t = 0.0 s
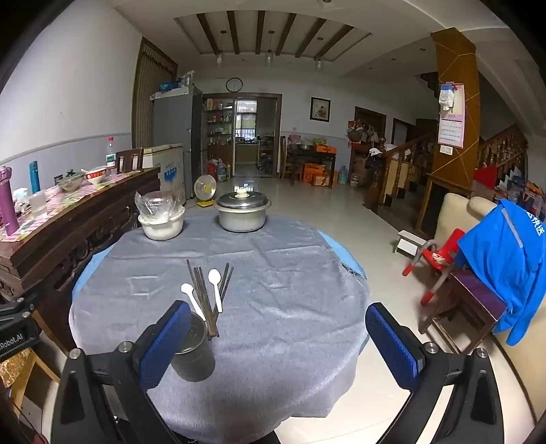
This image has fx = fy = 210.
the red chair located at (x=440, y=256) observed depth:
131.5 centimetres
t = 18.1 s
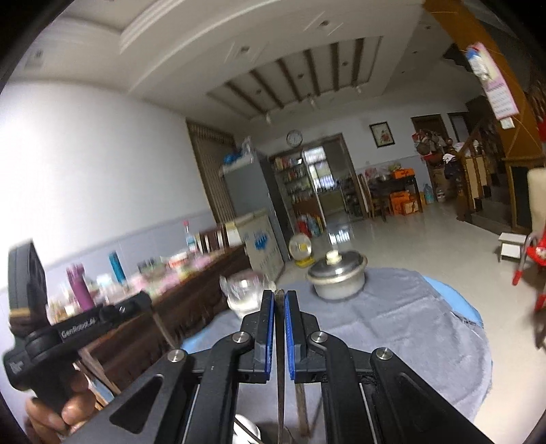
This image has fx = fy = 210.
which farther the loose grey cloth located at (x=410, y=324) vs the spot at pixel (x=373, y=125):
the spot at pixel (x=373, y=125)
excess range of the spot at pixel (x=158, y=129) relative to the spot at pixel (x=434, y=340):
164.9 centimetres
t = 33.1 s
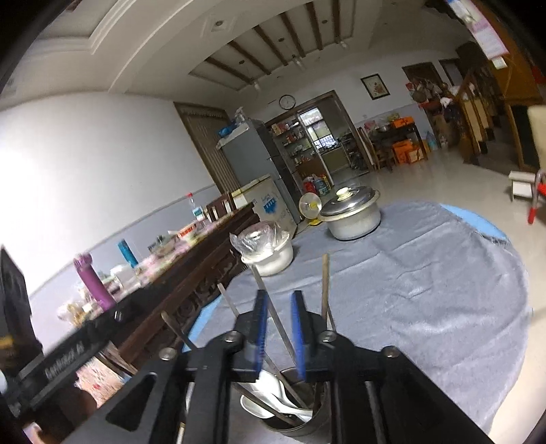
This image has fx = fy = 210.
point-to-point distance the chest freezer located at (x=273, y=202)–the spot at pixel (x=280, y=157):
126.3 centimetres
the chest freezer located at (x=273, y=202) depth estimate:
251.7 centimetres
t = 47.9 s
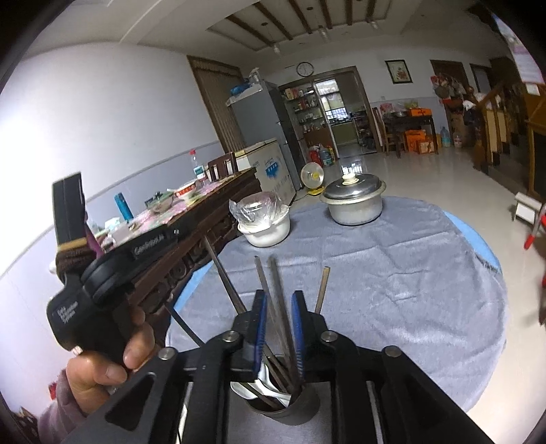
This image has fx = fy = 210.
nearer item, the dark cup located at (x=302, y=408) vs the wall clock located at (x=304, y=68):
the dark cup
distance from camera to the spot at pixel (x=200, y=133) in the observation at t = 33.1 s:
270.9 centimetres
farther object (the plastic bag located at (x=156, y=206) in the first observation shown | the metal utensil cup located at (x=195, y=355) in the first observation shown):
the plastic bag
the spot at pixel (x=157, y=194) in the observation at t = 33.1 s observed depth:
176.1 centimetres
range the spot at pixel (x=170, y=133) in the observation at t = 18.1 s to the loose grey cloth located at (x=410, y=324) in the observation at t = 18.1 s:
292.0 centimetres
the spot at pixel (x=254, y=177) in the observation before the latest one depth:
311.2 centimetres
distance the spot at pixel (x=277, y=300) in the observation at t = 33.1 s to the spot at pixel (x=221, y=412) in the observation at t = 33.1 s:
49.8 centimetres
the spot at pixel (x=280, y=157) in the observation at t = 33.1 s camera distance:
335.8 centimetres
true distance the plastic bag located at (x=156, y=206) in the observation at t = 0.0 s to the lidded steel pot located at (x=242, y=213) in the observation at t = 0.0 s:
30.4 centimetres
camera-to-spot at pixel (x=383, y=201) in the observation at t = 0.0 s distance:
303.0 centimetres
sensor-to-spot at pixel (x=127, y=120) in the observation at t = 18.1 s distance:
149.4 centimetres
